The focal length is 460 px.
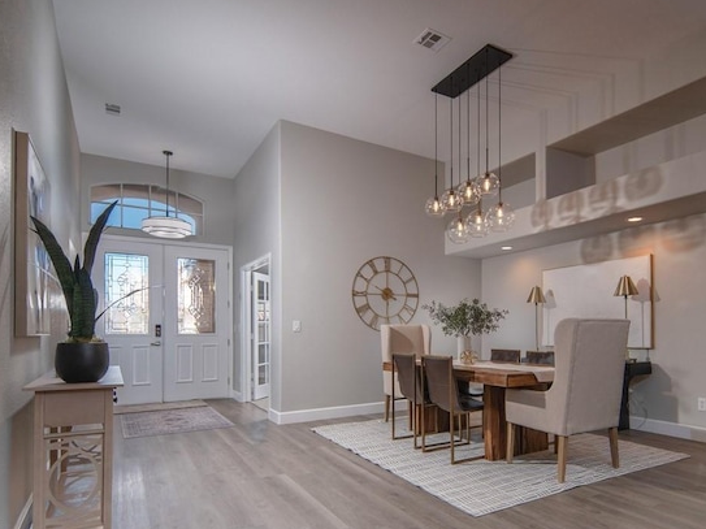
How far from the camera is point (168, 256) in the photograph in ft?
22.8

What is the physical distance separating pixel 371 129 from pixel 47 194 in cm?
379

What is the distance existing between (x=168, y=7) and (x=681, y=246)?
5.16 metres

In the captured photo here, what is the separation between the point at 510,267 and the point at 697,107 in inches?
112

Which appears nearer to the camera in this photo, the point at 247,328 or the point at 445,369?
the point at 445,369

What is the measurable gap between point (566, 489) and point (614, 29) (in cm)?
361

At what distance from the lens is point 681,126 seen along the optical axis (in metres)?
4.70

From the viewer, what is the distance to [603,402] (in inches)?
139

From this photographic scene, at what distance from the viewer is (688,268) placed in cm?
463

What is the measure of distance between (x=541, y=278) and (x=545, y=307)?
376 millimetres

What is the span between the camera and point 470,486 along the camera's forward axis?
10.6 feet

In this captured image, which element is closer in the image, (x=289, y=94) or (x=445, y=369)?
(x=445, y=369)

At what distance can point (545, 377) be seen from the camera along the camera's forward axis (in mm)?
3682

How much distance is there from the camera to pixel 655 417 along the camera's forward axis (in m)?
4.83

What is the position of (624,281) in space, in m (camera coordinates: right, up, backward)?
(2.87, -0.18, -4.97)

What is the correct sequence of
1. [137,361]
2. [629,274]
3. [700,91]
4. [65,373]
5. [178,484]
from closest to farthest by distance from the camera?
[65,373] < [178,484] < [700,91] < [629,274] < [137,361]

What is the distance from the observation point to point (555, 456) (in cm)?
399

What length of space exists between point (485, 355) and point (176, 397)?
4656 mm

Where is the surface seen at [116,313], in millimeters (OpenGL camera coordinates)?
(-3407, -709, -6498)

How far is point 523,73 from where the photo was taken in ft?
14.9

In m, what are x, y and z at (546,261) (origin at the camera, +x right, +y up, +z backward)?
(2.50, 0.04, -6.04)

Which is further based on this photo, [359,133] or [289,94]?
[359,133]

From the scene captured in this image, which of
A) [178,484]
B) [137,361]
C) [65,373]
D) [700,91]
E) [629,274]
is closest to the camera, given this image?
[65,373]
